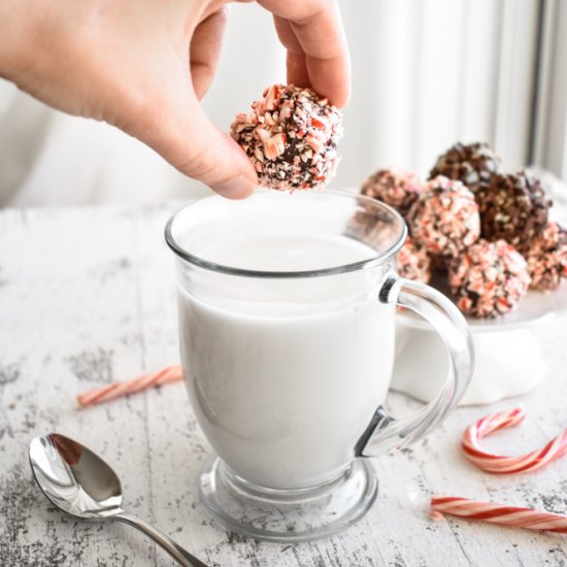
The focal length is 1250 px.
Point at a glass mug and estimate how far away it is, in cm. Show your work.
Position in the image: (299, 354)
Edge pixels: (293, 193), (305, 539)
Size in the image = √((305 - 293)² + (539 - 193)²) = 346 px
Actual size ≈ 13.3 cm
Distance = focal length · actual size / size in the image = 1250 · 13.3 / 346 = 48.0 cm
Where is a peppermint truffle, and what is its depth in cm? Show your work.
Position in the image: (291, 137)
Edge pixels: (256, 101), (330, 179)
Size in the image = √((330 - 256)² + (179 - 101)²) = 108 px
Actual size ≈ 4.1 cm
Distance = focal length · actual size / size in the image = 1250 · 4.1 / 108 = 47.5 cm
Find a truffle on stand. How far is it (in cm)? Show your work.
Position in the image: (444, 218)
Edge pixels: (441, 175), (446, 256)
Size in the image = √((446 - 441)² + (256 - 175)²) = 81 px
Actual size ≈ 3.6 cm
Distance = focal length · actual size / size in the image = 1250 · 3.6 / 81 = 55.6 cm
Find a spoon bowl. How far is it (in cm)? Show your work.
Position in the image: (74, 477)
Edge pixels: (31, 441), (119, 512)
Size in the image = √((119 - 31)² + (512 - 441)²) = 113 px
Actual size ≈ 4.6 cm
Distance = focal length · actual size / size in the image = 1250 · 4.6 / 113 = 50.9 cm
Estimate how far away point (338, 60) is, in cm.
48.3
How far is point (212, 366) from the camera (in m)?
0.474
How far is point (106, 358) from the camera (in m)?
0.610
